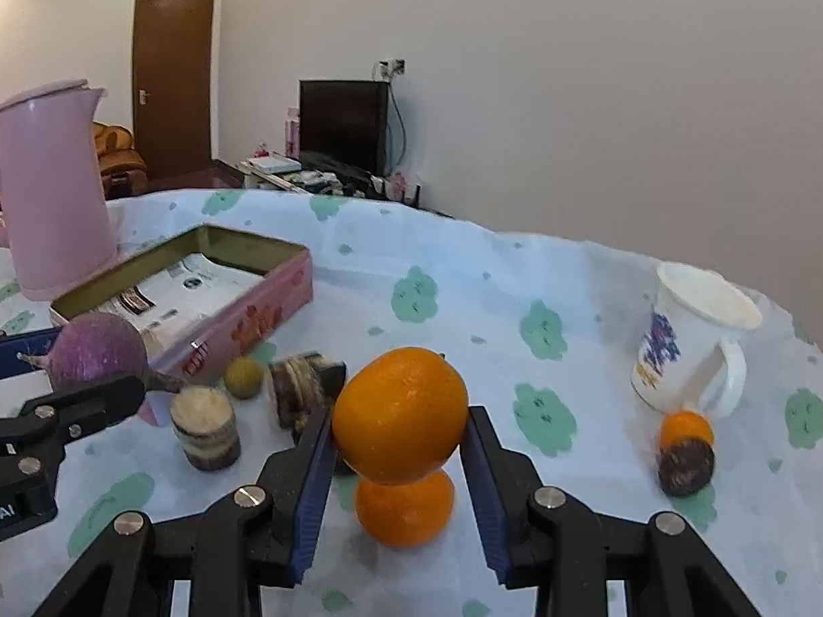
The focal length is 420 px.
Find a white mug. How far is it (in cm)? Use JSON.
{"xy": [692, 365], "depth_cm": 24.1}
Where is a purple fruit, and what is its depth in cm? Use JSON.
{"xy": [96, 347], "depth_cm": 13.1}
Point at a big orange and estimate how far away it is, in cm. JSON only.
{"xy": [399, 413], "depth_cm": 10.2}
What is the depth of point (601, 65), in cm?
102.5
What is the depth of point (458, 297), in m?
0.385
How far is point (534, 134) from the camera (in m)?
1.301
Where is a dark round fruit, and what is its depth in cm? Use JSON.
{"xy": [684, 471], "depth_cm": 19.4}
